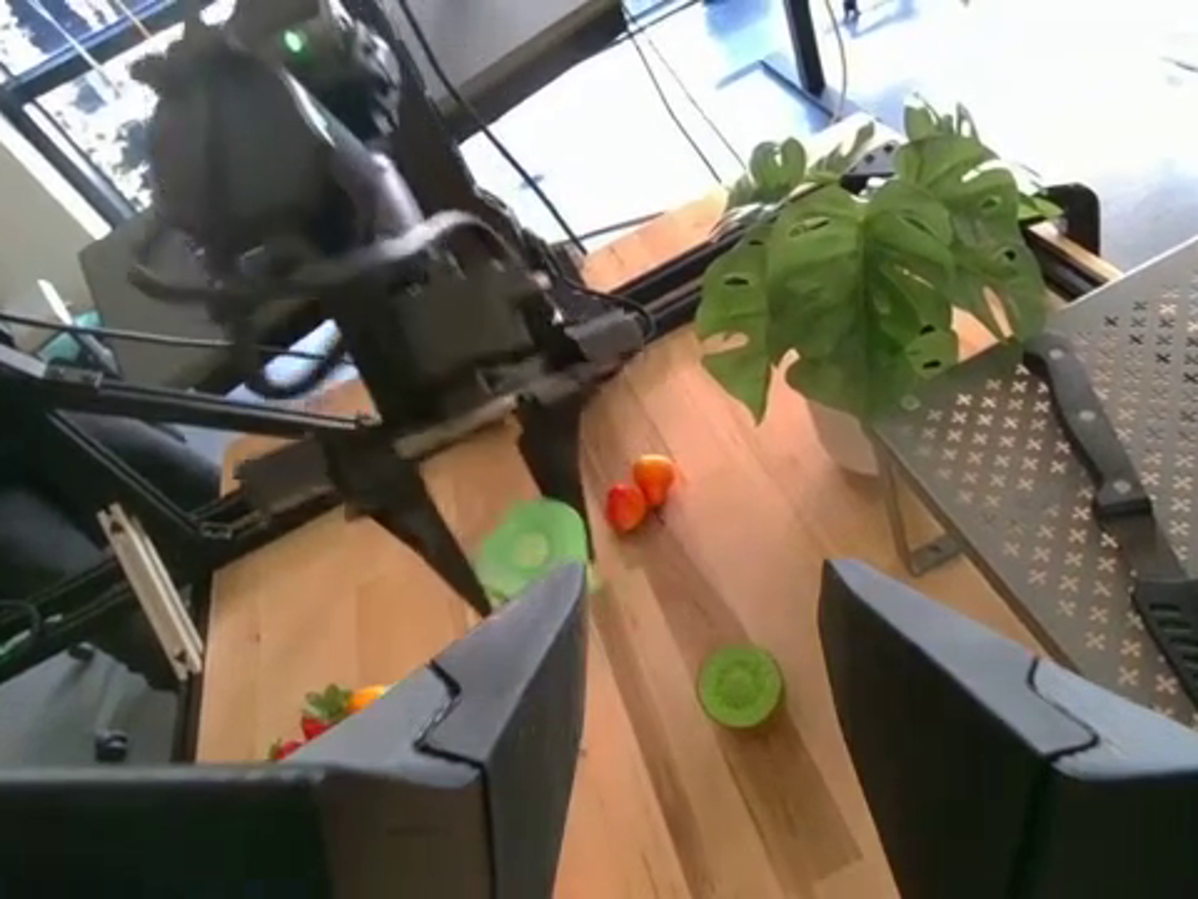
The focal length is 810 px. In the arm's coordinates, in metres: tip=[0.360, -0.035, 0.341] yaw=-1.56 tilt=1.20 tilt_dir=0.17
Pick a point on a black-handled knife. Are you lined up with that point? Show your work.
Black-handled knife: at (1176, 603)
Where the gripper would land if lowered straight down: below the picture
Error right in the picture: about 0.110 m
Error up in the picture: about 0.103 m
Picture right, in the arm's axes = (cos(yaw), sin(yaw)) = (cos(-1.56), sin(-1.56)) = (0.011, -1.000)
Picture up, in the arm's axes = (-sin(yaw), cos(yaw)) = (1.000, 0.011)
Move = error right * picture right + error up * picture up = 0.110 * (0.011, -1.000) + 0.103 * (1.000, 0.011) = (0.104, -0.109) m
Goal = tip + move = (0.360, -0.035) + (0.104, -0.109) = (0.464, -0.144) m
Distance to move = sqrt(0.104^2 + (-0.109)^2) = 0.151 m
Lined up (within 0.02 m)? 0.151 >= 0.02, so no
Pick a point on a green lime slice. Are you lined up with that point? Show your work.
Green lime slice: at (742, 682)
Where the gripper would land if lowered straight down: below the picture
Error right in the picture: about -0.077 m
Error up in the picture: about 0.165 m
Picture right, in the arm's axes = (cos(yaw), sin(yaw)) = (cos(-1.56), sin(-1.56)) = (0.011, -1.000)
Picture up, in the arm's axes = (-sin(yaw), cos(yaw)) = (1.000, 0.011)
Move = error right * picture right + error up * picture up = -0.077 * (0.011, -1.000) + 0.165 * (1.000, 0.011) = (0.164, 0.079) m
Goal = tip + move = (0.360, -0.035) + (0.164, 0.079) = (0.524, 0.044) m
Distance to move = sqrt(0.164^2 + 0.079^2) = 0.182 m
Lined up (within 0.02 m)? 0.182 >= 0.02, so no
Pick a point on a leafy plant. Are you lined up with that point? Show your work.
Leafy plant: at (842, 283)
Where the gripper would land if lowered straight down: below the picture
Error right in the picture: about 0.033 m
Error up in the picture: about 0.260 m
Picture right, in the arm's axes = (cos(yaw), sin(yaw)) = (cos(-1.56), sin(-1.56)) = (0.011, -1.000)
Picture up, in the arm's axes = (-sin(yaw), cos(yaw)) = (1.000, 0.011)
Move = error right * picture right + error up * picture up = 0.033 * (0.011, -1.000) + 0.260 * (1.000, 0.011) = (0.260, -0.030) m
Goal = tip + move = (0.360, -0.035) + (0.260, -0.030) = (0.620, -0.065) m
Distance to move = sqrt(0.260^2 + (-0.030)^2) = 0.262 m
Lined up (within 0.02 m)? 0.262 >= 0.02, so no
